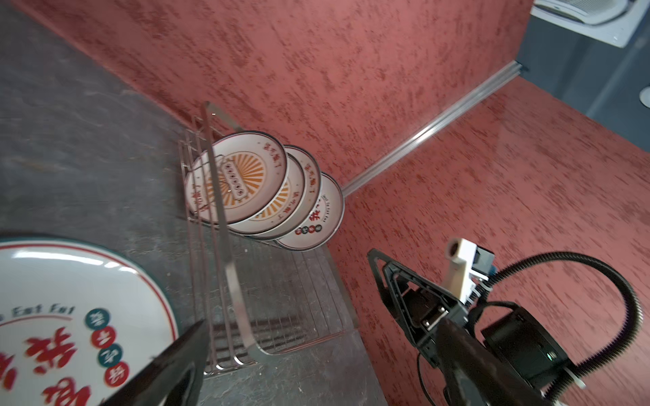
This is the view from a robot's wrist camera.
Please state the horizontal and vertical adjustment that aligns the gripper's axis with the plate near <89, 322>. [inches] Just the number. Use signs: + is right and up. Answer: [-8.2, -3.8]
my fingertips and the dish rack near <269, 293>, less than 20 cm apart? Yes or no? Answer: no
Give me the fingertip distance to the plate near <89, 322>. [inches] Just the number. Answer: 9.6
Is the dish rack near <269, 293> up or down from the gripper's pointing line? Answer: down
